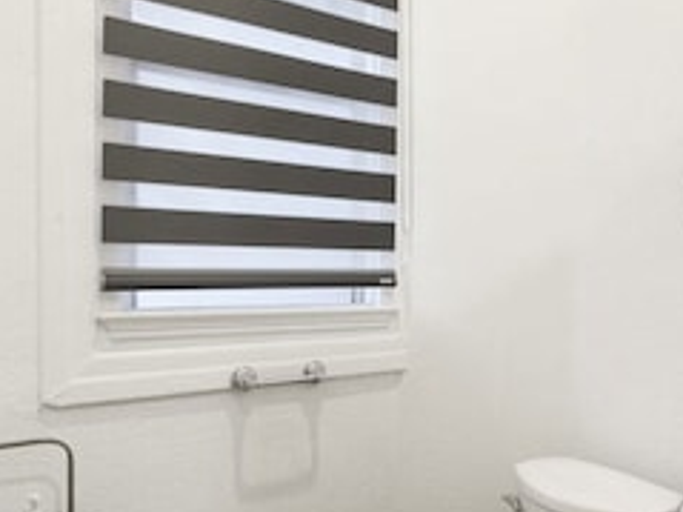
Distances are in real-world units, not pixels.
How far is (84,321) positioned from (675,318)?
1152 mm

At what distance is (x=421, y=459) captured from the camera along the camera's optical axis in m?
1.65

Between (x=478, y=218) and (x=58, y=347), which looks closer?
(x=58, y=347)

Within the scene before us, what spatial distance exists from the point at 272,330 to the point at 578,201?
77 cm

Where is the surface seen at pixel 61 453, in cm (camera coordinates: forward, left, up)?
(133, 48, -36)

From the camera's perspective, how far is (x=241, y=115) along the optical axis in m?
1.49

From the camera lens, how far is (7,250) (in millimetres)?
1302

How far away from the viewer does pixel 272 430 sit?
150cm

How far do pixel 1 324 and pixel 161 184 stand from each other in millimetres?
373

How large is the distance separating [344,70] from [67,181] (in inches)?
25.1

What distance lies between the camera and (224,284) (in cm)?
148

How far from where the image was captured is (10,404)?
1297 millimetres

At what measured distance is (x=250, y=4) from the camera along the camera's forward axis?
1.50 meters

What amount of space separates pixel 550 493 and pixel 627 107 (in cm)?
84

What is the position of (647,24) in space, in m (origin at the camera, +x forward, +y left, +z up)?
(1.34, -0.67, 0.50)

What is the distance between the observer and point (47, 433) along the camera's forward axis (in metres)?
1.32

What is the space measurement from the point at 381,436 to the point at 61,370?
71 cm

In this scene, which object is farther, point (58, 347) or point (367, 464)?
point (367, 464)

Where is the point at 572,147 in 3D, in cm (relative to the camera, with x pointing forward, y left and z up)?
(152, -57, 26)

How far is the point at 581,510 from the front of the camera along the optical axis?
1135mm
